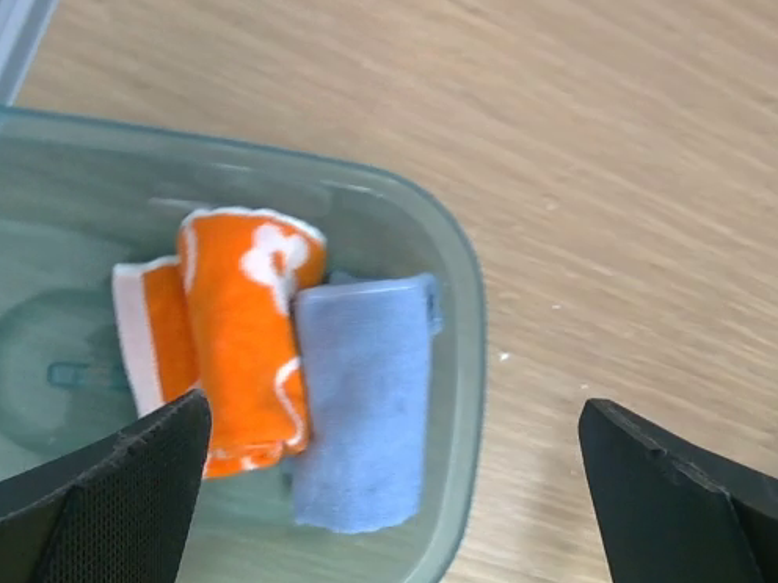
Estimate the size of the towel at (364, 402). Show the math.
Real size ≈ 13.2 cm
Edge pixels: (362, 532), (366, 283)
Size in pixels = √((366 − 362)² + (532 − 283)²) = 249 px
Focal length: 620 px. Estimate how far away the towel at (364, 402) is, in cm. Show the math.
Distance = focal length × real size ÷ size in pixels = 620 × 13.2 ÷ 249 = 32.9 cm
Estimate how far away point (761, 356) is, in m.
0.480
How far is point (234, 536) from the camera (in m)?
0.376
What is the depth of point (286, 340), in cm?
32.2
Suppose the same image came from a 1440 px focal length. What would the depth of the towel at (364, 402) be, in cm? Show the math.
Distance = focal length × real size ÷ size in pixels = 1440 × 13.2 ÷ 249 = 76.3 cm
